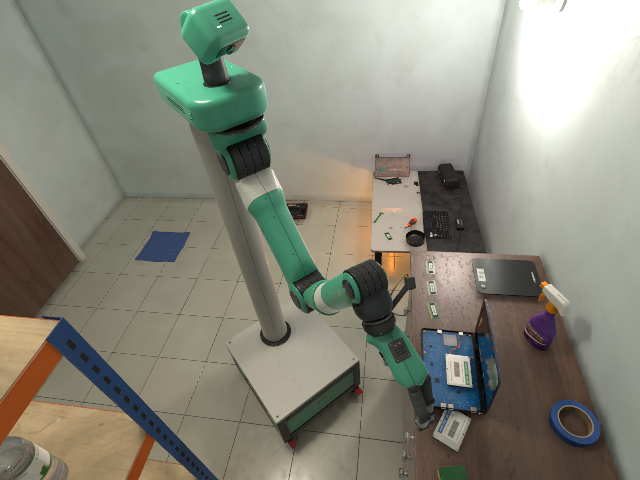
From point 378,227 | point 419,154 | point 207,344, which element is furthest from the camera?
point 419,154

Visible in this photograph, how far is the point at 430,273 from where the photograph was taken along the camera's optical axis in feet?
4.67

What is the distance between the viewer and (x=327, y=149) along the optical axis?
282.1 centimetres

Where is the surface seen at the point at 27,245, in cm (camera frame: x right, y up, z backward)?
(-189.2, -3.6, -245.4)

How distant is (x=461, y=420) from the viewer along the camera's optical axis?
3.395ft

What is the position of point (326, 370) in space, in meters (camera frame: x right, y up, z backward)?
(0.030, -0.599, -1.741)

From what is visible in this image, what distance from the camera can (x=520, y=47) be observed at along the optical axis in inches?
69.41

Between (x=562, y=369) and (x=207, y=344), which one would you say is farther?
(x=207, y=344)

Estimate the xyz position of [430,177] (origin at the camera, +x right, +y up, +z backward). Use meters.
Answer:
(0.799, 0.452, -2.745)

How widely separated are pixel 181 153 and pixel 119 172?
67.9 cm

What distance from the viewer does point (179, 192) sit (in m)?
3.35

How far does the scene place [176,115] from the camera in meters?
2.82

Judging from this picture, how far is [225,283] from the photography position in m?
2.59

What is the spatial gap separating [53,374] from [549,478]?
2471 mm

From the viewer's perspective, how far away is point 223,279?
261.7cm

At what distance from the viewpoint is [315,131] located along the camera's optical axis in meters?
2.73

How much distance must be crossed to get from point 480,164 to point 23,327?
248.2 centimetres

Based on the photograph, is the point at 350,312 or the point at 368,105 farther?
the point at 368,105

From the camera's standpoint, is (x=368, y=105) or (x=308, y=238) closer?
(x=368, y=105)

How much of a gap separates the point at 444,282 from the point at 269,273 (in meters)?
0.69

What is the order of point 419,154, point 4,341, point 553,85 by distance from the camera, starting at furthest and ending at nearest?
1. point 419,154
2. point 553,85
3. point 4,341

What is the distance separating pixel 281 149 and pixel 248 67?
2.032 feet

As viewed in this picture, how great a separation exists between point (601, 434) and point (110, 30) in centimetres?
316.0
